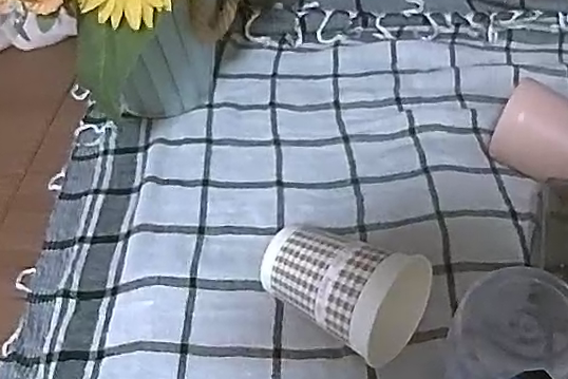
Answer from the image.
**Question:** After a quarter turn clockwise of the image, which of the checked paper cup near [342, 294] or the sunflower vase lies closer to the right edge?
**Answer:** the sunflower vase

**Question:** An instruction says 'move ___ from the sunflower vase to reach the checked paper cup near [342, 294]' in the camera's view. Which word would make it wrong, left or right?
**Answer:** left

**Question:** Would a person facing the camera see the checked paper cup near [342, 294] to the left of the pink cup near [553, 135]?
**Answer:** no

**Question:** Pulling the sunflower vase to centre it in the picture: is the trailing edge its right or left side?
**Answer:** left

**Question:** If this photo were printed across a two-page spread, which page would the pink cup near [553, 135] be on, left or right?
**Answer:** right

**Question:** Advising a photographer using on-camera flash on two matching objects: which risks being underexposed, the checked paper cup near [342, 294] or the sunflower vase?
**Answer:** the sunflower vase

